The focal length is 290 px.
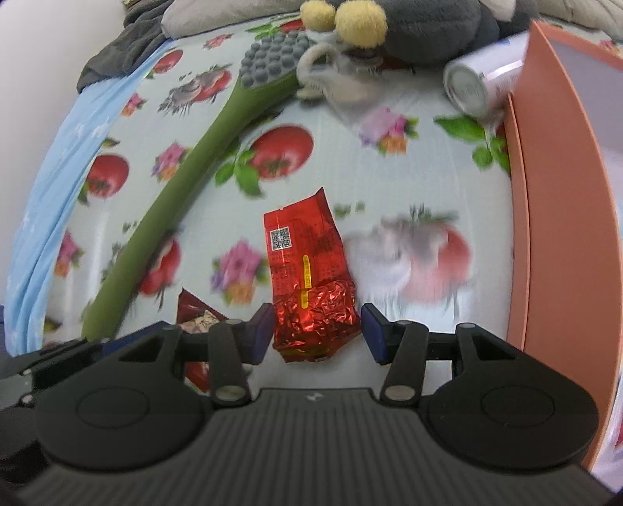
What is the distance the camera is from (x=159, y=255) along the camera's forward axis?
264 millimetres

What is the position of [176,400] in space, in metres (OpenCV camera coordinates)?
(-0.030, 0.034, 0.050)

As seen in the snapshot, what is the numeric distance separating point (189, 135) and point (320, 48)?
188 millimetres

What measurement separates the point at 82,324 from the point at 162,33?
61.3cm

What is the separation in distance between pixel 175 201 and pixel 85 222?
0.496 feet

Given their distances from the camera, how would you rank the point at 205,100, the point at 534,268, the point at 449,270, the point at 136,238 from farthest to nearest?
the point at 205,100
the point at 136,238
the point at 449,270
the point at 534,268

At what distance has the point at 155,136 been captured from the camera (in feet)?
1.11

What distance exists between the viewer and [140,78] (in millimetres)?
436

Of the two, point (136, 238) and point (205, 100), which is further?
point (205, 100)

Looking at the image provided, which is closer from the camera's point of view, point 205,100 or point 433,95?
point 433,95

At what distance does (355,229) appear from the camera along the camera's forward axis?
229 millimetres

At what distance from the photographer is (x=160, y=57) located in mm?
454

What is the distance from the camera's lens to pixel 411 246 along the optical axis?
0.21m

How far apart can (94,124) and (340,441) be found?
2.132 feet

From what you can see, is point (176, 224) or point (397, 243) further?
point (176, 224)

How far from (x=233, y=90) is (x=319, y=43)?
111 millimetres

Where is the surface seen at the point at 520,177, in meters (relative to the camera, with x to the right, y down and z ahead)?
(0.163, -0.050, 0.186)

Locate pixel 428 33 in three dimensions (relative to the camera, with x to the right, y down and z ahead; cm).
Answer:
(10.0, -18.4, 19.5)

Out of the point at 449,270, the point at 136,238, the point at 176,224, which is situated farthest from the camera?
the point at 176,224

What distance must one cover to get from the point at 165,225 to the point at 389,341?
0.810 ft

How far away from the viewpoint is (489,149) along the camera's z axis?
22.8cm

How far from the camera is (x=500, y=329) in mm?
172

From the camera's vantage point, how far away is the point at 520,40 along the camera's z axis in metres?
0.20
